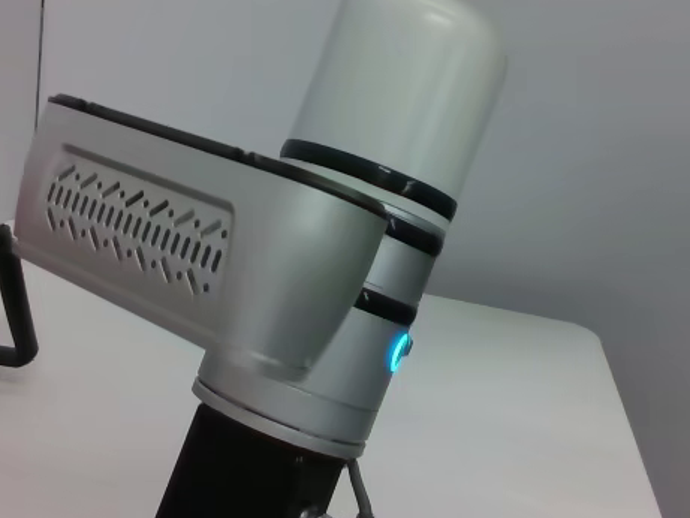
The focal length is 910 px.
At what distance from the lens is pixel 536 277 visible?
930 mm

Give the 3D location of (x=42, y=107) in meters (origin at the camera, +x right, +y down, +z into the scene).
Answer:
(-0.306, -0.154, 0.912)

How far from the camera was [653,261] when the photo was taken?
0.919m

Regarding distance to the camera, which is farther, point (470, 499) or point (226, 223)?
point (470, 499)

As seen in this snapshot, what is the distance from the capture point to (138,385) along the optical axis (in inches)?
24.14

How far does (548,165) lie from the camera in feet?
2.940

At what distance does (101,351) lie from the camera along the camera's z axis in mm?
653

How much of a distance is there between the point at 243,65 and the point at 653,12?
38.4 cm

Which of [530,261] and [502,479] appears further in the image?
[530,261]

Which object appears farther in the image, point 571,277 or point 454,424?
point 571,277

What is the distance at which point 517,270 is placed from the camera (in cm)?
92.9

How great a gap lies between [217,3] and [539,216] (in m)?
0.377

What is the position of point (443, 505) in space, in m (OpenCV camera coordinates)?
(0.057, 0.143, 0.540)

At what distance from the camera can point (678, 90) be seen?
2.850 ft

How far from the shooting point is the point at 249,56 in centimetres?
88.4

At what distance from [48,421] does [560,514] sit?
311 mm

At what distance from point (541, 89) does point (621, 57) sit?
0.252ft

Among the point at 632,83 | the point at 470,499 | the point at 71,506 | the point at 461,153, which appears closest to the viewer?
the point at 461,153

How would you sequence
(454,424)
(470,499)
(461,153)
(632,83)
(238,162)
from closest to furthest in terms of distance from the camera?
1. (238,162)
2. (461,153)
3. (470,499)
4. (454,424)
5. (632,83)

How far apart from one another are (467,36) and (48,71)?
70.9 centimetres

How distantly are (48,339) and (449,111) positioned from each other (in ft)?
1.513

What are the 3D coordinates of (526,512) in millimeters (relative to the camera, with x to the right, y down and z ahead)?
(105, 148, 549)

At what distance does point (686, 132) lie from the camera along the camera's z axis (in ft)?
2.885
